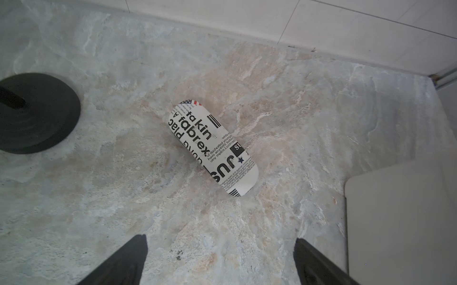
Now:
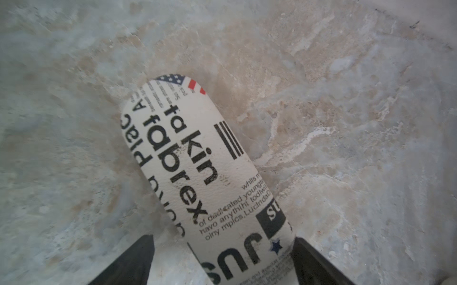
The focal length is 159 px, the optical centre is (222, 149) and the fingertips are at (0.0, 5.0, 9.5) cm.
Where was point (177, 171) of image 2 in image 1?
[195, 136]
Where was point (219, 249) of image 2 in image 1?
[217, 164]
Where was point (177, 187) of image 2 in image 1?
[196, 143]
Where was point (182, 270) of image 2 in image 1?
[203, 188]
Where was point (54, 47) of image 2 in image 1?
[129, 98]
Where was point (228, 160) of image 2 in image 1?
[214, 128]
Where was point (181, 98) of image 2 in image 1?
[191, 108]
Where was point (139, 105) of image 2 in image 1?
[175, 114]
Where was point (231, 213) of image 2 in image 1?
[219, 149]
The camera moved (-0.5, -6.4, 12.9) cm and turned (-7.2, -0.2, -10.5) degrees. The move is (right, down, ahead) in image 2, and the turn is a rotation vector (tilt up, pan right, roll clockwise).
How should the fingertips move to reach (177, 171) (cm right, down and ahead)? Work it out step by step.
In image 1: (195, 136)
Lens distortion: small
Without the rotation = (195, 136) rotated by (7.2, 0.2, 10.5) degrees = (200, 111)
Parallax in y = 111 − 171 = -60 px
Pixels from centre = 111 − 149 = -38 px
Depth = (focal length × move down − pixels from centre × move ahead) / parallax = (159 × (-6.4) − (-38) × 12.9) / (-60) = (-1017.6 − (-490.2)) / (-60) = -527.4 / (-60) = 8.8 cm
Right of the camera ≈ -2.4 cm
Down from the camera ≈ 1.1 cm
From the fingertips = (right, down, depth) − fingertips = (-2.4, 1.1, 8.8) − (0.0, 5.0, 9.5) = (-2.4, -3.9, -0.7) cm
Is that point where the fingertips would close? no
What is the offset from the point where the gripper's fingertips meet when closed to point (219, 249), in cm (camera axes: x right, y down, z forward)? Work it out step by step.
In image 1: (217, 164)
Lens distortion: small
Without the rotation = (217, 164) rotated by (7.2, 0.2, 10.5) degrees = (217, 143)
Parallax in y = 143 − 249 = -106 px
Pixels from centre = 143 − 149 = -6 px
Depth = (focal length × move down − pixels from centre × move ahead) / parallax = (159 × (-6.4) − (-6) × 12.9) / (-106) = (-1017.6 − (-77.4)) / (-106) = -940.2 / (-106) = 8.9 cm
Right of the camera ≈ -0.1 cm
Down from the camera ≈ 5.2 cm
From the fingertips = (right, down, depth) − fingertips = (-0.1, 5.2, 8.9) − (0.0, 5.0, 9.5) = (-0.1, 0.2, -0.6) cm
Is that point where the fingertips would close? yes
